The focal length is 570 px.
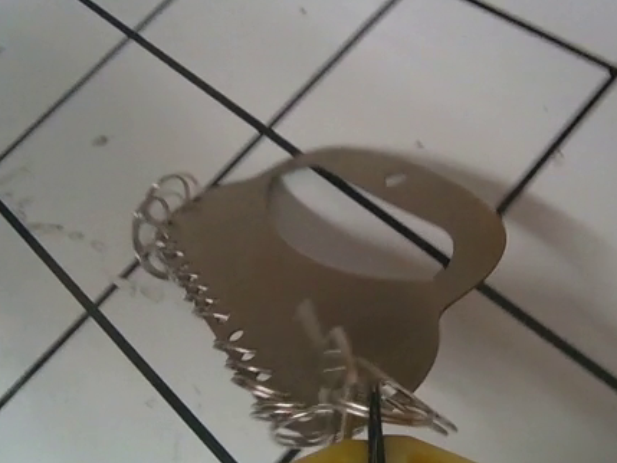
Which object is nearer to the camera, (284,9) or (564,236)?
(564,236)

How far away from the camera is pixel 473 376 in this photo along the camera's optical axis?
17.7 centimetres

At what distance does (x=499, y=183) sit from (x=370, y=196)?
4.8cm

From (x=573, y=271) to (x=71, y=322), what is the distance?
0.19 meters

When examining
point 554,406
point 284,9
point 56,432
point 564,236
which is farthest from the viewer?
point 284,9

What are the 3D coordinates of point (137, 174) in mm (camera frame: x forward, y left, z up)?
(253, 73, 24)

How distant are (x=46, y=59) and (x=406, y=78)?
186 millimetres

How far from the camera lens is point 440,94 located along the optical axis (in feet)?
0.74

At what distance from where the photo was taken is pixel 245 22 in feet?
0.90

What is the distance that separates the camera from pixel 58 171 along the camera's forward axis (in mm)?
268

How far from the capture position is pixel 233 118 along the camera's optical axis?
25.1 centimetres

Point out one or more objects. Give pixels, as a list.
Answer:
- keyring (242, 256)

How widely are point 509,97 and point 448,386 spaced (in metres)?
0.11

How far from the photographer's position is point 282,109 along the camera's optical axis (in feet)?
0.81

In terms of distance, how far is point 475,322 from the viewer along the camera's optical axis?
0.605ft

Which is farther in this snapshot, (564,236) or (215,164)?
(215,164)

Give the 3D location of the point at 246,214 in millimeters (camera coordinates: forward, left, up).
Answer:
(218, 23, 6)

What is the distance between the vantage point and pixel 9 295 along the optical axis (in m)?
0.25
